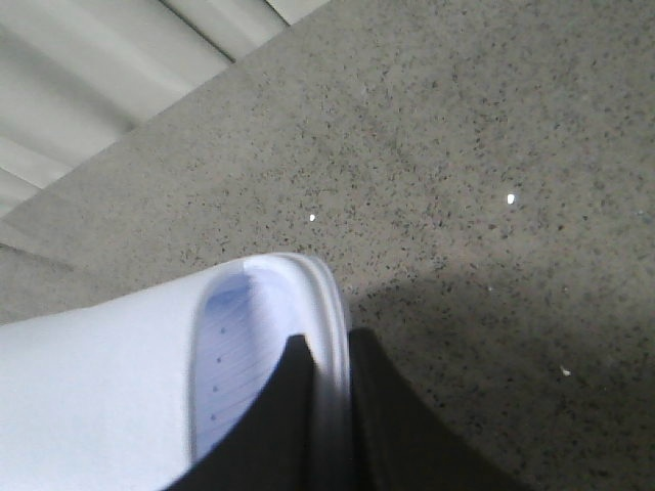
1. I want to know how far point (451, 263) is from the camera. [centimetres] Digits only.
25.1
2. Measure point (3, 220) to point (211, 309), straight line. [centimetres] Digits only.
74.9
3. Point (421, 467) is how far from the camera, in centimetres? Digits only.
6.5
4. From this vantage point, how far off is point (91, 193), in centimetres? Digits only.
58.1
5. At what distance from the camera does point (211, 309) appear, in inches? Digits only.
5.8
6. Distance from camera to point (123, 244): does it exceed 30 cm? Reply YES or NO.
YES
